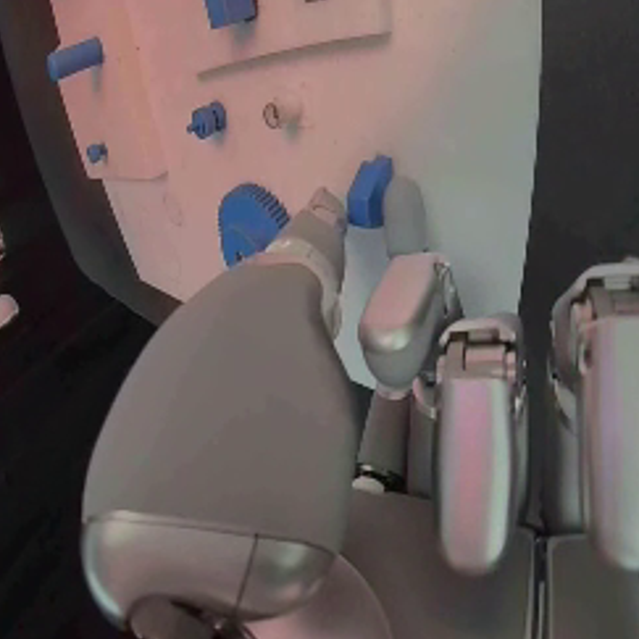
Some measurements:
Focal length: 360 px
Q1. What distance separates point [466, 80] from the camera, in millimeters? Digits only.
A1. 107

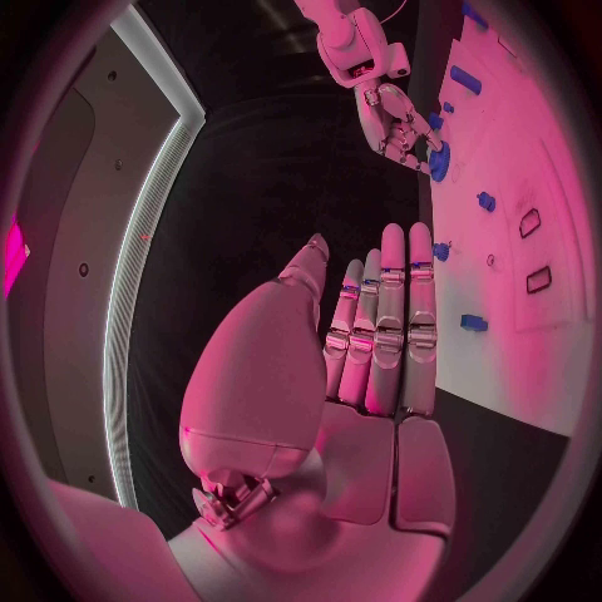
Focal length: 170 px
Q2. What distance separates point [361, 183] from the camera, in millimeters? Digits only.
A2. 613

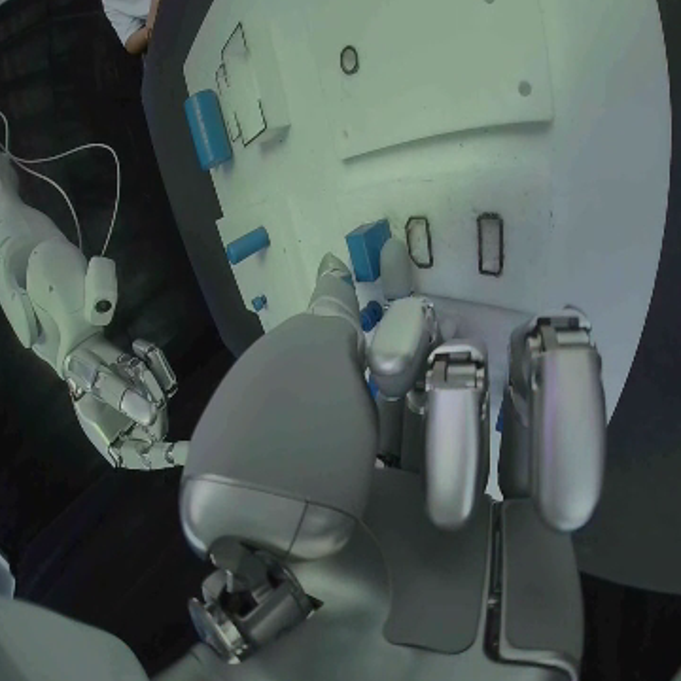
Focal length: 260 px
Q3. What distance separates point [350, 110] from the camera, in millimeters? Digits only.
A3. 112

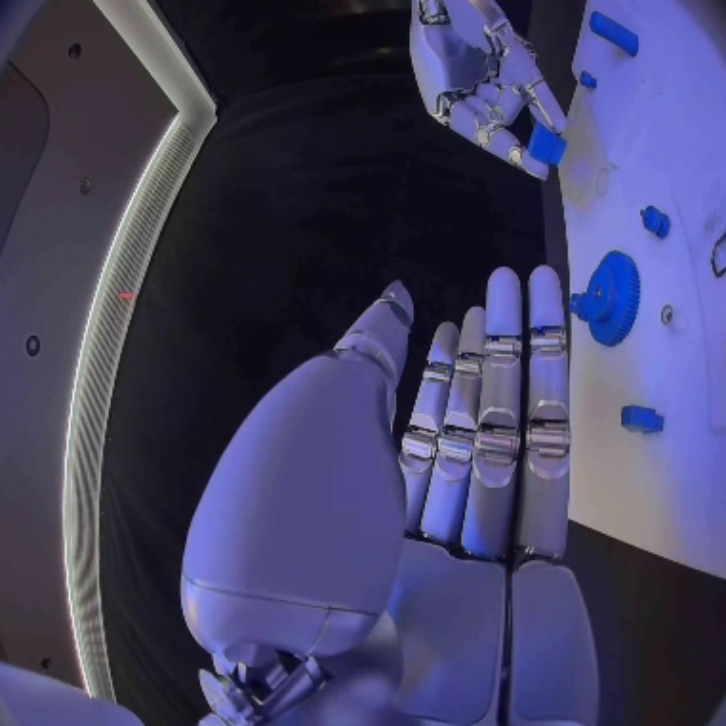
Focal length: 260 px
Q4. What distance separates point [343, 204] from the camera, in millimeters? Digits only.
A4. 697

